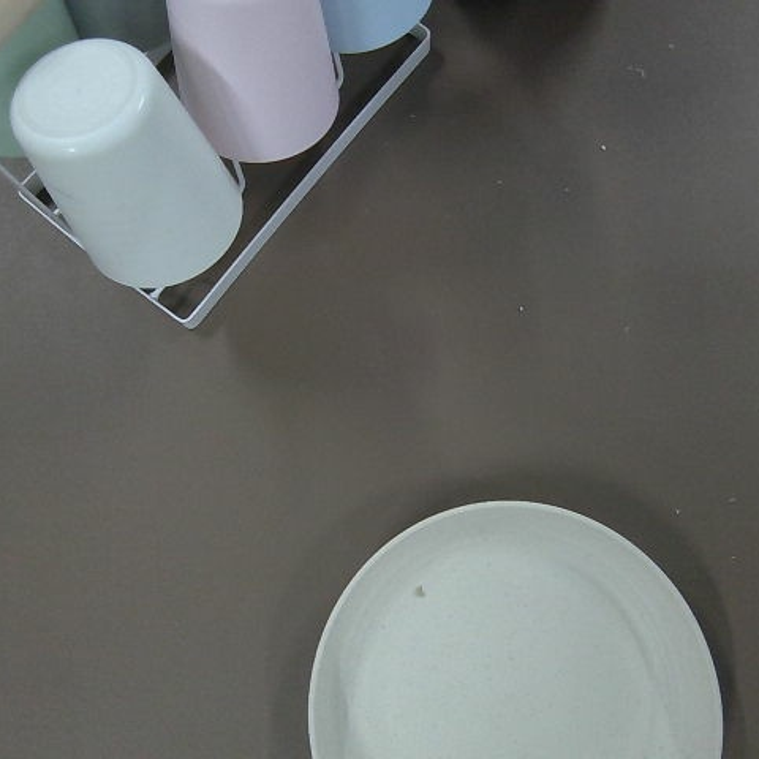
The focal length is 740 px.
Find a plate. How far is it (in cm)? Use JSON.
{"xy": [511, 631], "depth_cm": 38.4}
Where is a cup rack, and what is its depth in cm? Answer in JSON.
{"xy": [272, 188], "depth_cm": 43.6}
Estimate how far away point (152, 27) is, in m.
0.353
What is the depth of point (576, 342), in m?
0.416
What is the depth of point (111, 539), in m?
0.401
